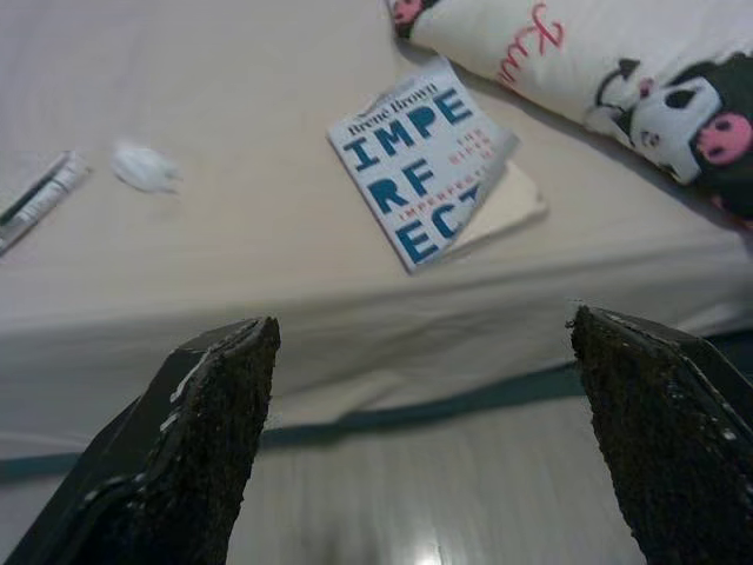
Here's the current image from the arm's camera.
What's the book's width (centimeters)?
16.0
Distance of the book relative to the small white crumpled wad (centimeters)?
31.7
